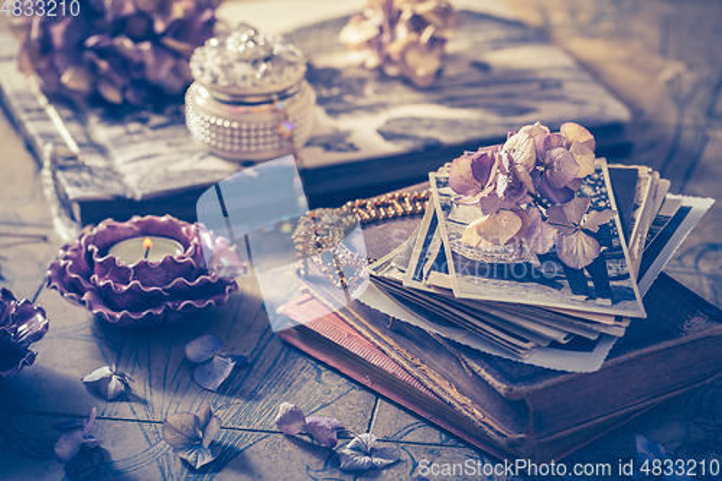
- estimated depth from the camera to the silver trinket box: 545 mm
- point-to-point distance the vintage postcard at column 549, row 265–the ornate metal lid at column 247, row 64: 207 mm
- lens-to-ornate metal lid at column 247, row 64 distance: 541 mm
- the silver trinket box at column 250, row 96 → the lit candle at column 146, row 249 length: 107 mm
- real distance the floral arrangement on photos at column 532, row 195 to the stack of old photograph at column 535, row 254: 29 mm
